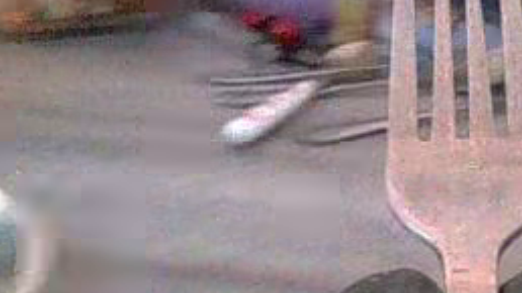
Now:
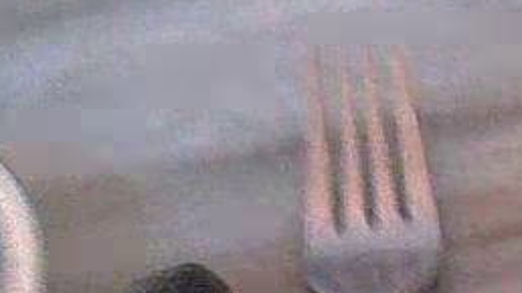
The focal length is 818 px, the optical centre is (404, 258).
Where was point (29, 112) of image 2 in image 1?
[73, 202]
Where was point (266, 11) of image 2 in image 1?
[241, 189]
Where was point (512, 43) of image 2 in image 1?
[373, 254]
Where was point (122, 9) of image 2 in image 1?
[154, 159]
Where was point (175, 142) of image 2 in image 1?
[152, 246]
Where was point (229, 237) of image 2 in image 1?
out of view
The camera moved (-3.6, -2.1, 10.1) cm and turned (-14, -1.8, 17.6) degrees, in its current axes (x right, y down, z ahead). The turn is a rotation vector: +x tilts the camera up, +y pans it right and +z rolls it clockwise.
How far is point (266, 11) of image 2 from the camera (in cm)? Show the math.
In image 1: (241, 189)
Lens distortion: small
Without the rotation = (241, 189) rotated by (14, 1.8, -17.6) degrees = (216, 36)
Shift in x = 216 − 266 = -50 px
Pixels from centre = 216 − 404 = -188 px
Depth = (focal length × move right − pixels from centre × move ahead) / shift = (818 × (-3.6) − (-188) × 10.1) / (-50) = (-2944.8 − (-1898.8)) / (-50) = -1046 / (-50) = 20.9 cm
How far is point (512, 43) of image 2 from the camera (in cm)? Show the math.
In image 1: (373, 254)
Lens distortion: small
Without the rotation = (373, 254) rotated by (14, 1.8, -17.6) degrees = (367, 59)
Shift in x = 367 − 512 = -145 px
Pixels from centre = 367 − 404 = -37 px
Depth = (focal length × move right − pixels from centre × move ahead) / shift = (818 × (-3.6) − (-37) × 10.1) / (-145) = (-2944.8 − (-373.7)) / (-145) = -2571.1 / (-145) = 17.7 cm
